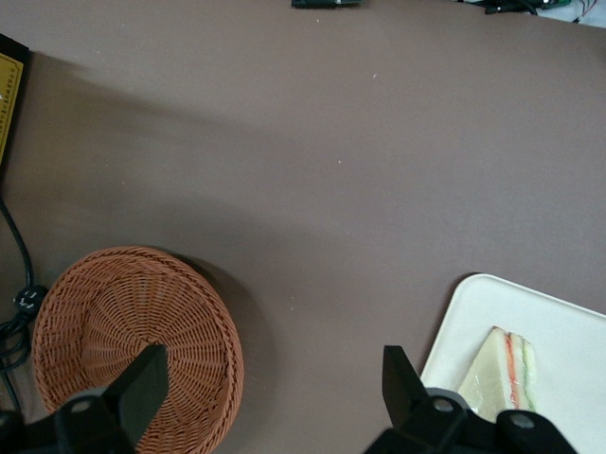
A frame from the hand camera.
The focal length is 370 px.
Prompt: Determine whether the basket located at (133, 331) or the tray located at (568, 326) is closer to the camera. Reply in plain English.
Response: The tray sits closer.

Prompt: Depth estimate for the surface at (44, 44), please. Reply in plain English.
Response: 524 mm or so.

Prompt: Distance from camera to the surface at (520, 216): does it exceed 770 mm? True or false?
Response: false

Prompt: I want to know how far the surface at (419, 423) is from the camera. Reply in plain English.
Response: It's roughly 96 mm from the lens.

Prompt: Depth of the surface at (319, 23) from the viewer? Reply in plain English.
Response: The camera is 460 mm from the surface at (319, 23).

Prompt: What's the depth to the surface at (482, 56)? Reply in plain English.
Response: Approximately 430 mm.

